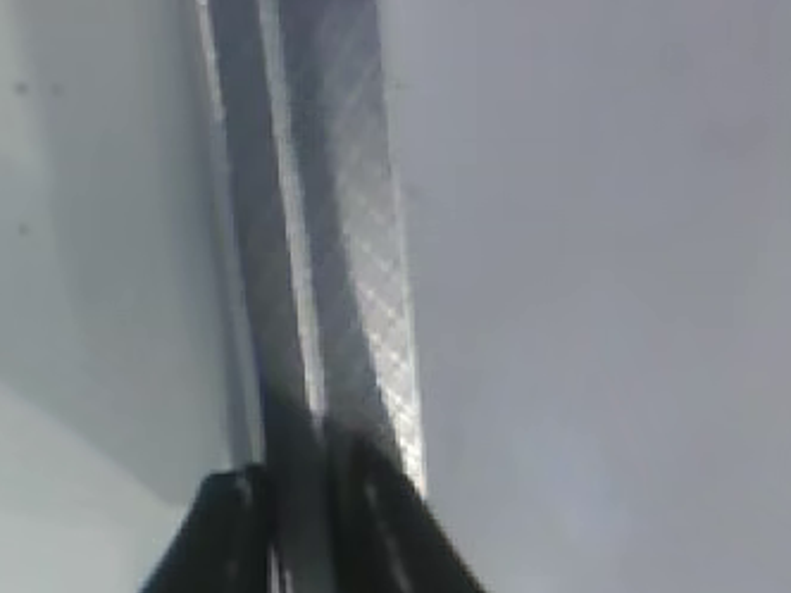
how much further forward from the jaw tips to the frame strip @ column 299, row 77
0.9 centimeters
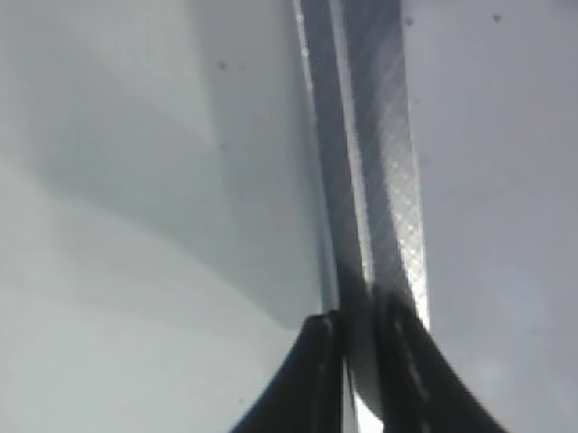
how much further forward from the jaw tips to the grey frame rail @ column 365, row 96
1.2 centimeters
